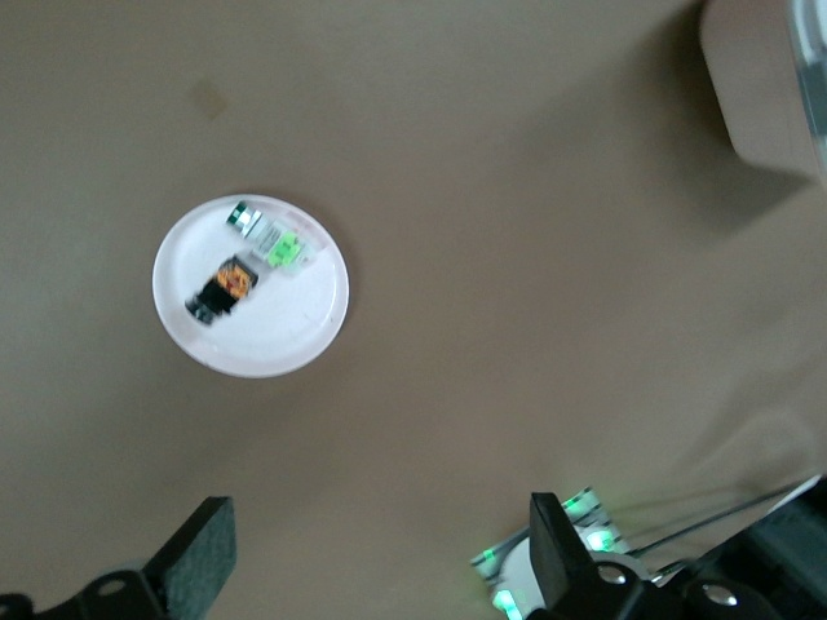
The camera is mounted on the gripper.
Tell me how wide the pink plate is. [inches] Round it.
About 7 inches.
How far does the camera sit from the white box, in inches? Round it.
About 18 inches.
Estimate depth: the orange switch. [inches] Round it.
Close to 19 inches.
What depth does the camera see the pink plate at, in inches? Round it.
Roughly 21 inches from the viewpoint.
